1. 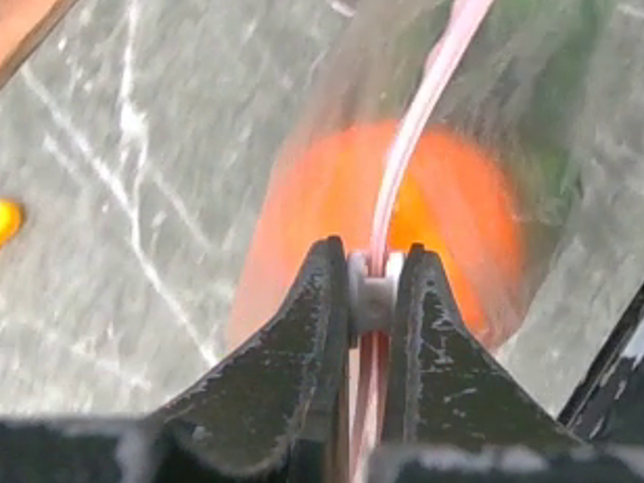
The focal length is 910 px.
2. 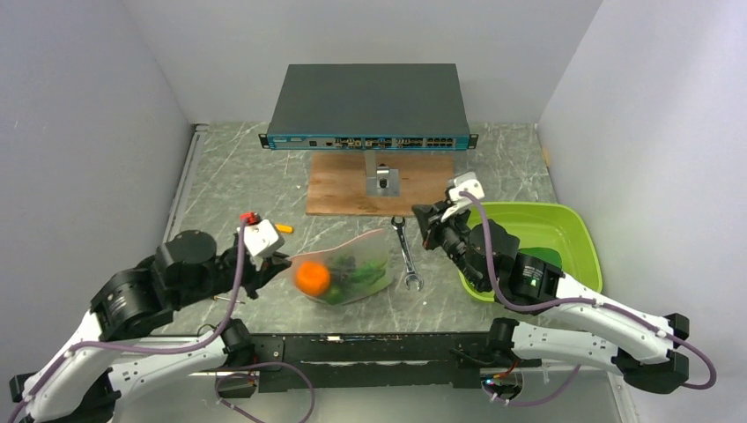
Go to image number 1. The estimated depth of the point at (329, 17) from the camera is 0.474 m.
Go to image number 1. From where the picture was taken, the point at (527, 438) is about 0.075 m away.
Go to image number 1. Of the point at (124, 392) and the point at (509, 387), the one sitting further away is the point at (124, 392).
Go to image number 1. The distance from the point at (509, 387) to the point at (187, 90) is 0.412 m.
